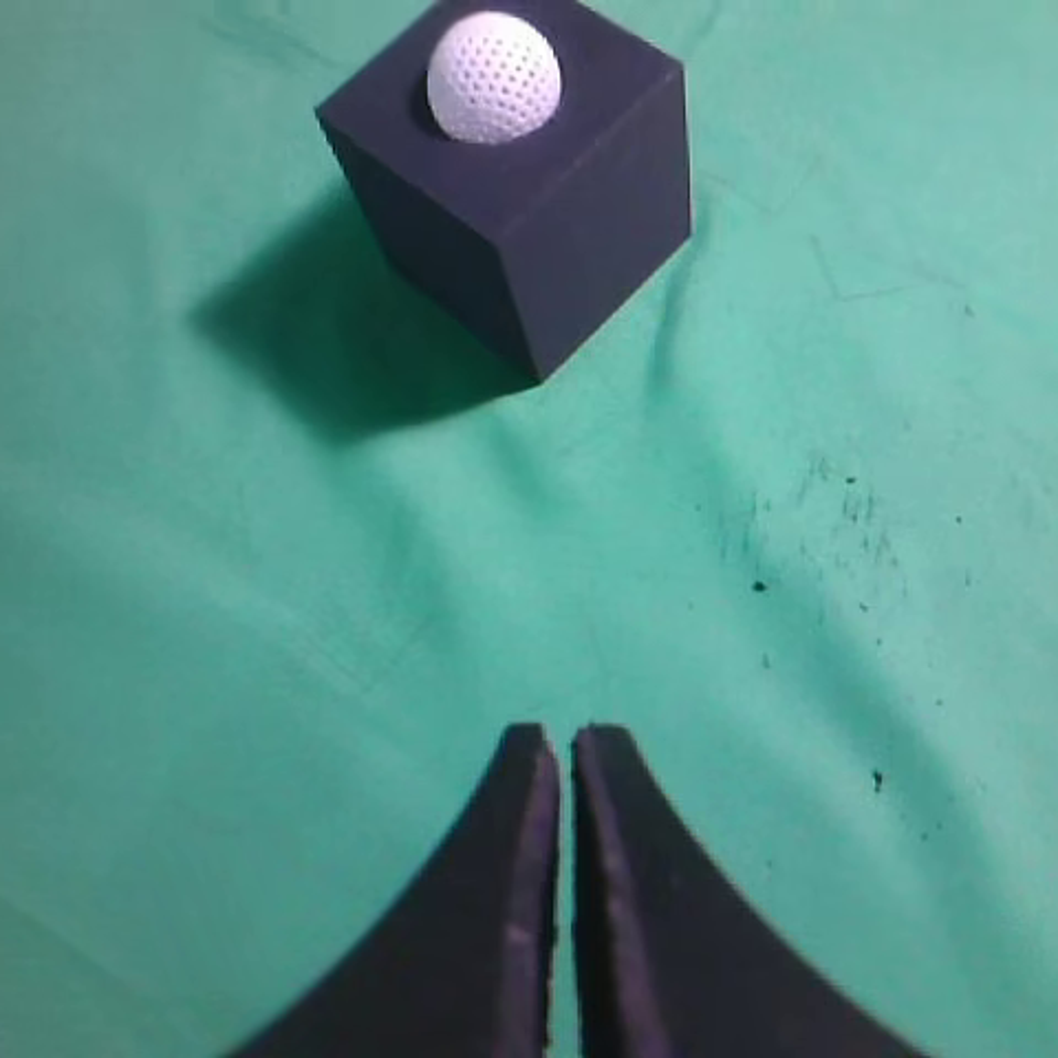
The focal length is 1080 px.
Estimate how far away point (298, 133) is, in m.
0.447
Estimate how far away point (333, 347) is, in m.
0.398
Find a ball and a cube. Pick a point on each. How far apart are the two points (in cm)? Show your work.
Ball: pixel (494, 78), depth ≈ 31.4 cm
Cube: pixel (516, 188), depth ≈ 31.2 cm
Gap across the image ≈ 3.3 cm
Depth gap = 31.4 − 31.2 = 0.2 cm
Straight-line distance = √(gap across the image² + depth gap²) = √(3.3² + 0.2²) = 3.3 cm
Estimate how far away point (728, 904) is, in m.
0.081
